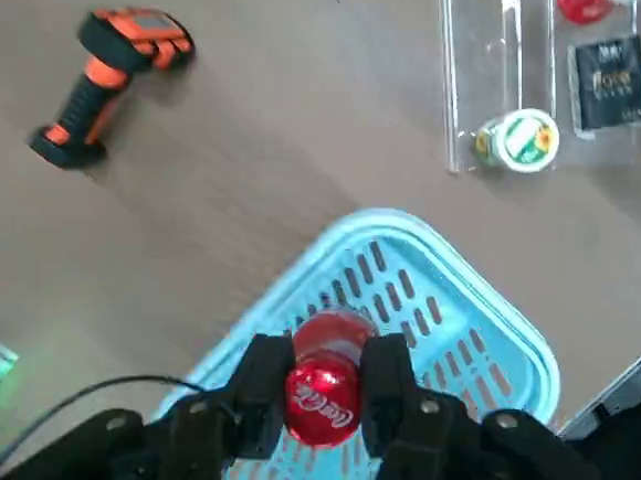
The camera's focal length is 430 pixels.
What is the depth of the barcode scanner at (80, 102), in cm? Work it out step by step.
Actual size ≈ 20.0 cm
Edges: (36, 153), (162, 11)
Size in pixels = √((162 − 36)² + (153 − 11)²) = 190 px
Distance from the camera = focal length × actual size / size in pixels = 430 × 20.0 / 190 = 45.3 cm
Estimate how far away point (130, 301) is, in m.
0.538
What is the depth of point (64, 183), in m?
0.519
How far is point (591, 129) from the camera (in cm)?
37.0
